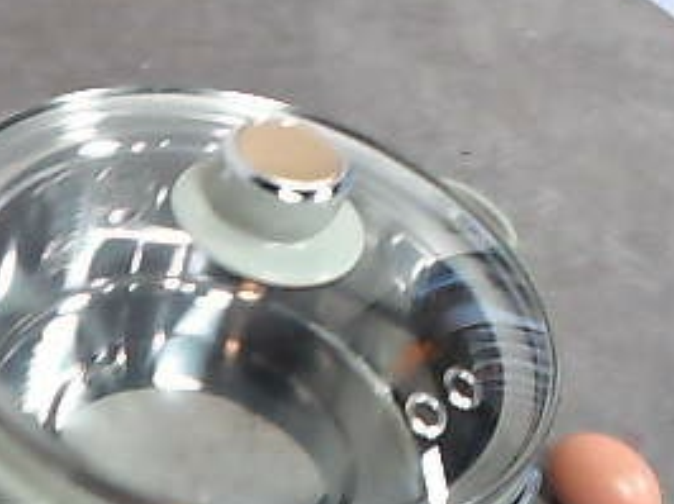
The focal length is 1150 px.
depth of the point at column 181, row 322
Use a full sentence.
The estimated depth of the point at column 181, row 322 from the camera is 0.503 meters.
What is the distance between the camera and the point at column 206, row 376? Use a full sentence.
From where the picture was taken, the point at column 206, row 376 is about 0.523 meters away.
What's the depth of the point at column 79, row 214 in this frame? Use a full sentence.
The point at column 79, row 214 lies at roughly 0.454 meters from the camera.
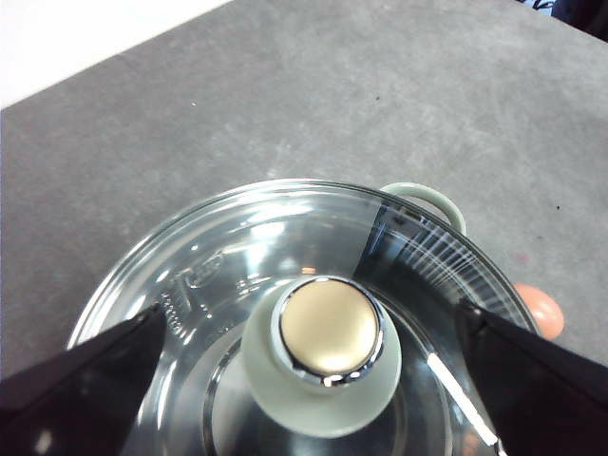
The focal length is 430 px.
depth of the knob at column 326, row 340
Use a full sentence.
The estimated depth of the knob at column 326, row 340 from the camera is 0.168 meters.
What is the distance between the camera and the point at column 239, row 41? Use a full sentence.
From where the picture was taken, the point at column 239, row 41 is about 0.598 meters away.
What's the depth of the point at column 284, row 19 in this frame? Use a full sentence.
The point at column 284, row 19 lies at roughly 0.638 meters from the camera.
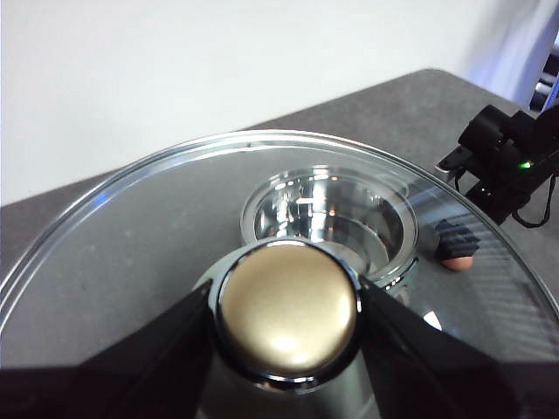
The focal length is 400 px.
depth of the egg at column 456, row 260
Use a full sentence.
The estimated depth of the egg at column 456, row 260 from the camera is 0.600 meters.
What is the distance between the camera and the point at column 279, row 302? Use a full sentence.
From where the picture was taken, the point at column 279, row 302 is about 0.103 meters away.
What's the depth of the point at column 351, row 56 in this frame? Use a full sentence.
The point at column 351, row 56 lies at roughly 1.003 meters from the camera.
